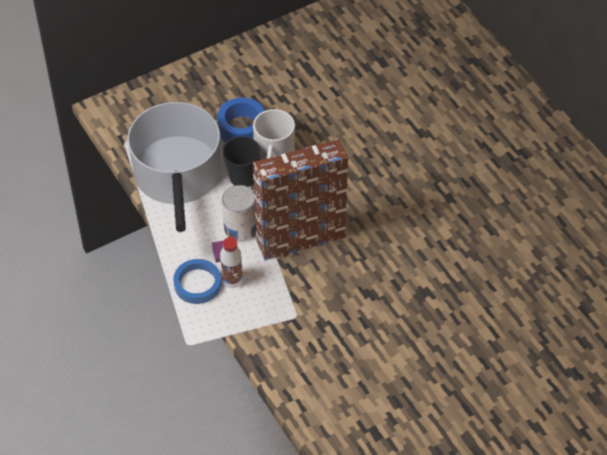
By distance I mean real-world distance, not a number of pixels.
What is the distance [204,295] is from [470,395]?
1.929 ft

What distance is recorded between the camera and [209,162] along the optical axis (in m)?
3.261

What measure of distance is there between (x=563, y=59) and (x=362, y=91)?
469mm

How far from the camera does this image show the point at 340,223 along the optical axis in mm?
3216

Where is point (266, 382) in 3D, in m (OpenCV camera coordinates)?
(-0.076, 0.313, 3.051)

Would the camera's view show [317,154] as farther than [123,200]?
No

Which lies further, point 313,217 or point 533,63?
point 533,63

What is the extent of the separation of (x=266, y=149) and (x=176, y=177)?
22.6 cm

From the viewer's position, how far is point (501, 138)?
11.260 ft

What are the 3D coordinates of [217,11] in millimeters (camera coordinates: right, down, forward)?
(-208, -523, 3663)

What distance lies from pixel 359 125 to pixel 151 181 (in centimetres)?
51.1

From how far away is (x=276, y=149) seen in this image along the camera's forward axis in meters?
3.319

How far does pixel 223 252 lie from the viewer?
3.109m

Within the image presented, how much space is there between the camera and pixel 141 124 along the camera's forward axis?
131.67 inches

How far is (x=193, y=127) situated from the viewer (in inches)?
133.70

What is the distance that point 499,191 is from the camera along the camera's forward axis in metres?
3.343

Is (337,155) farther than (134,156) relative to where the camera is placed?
No
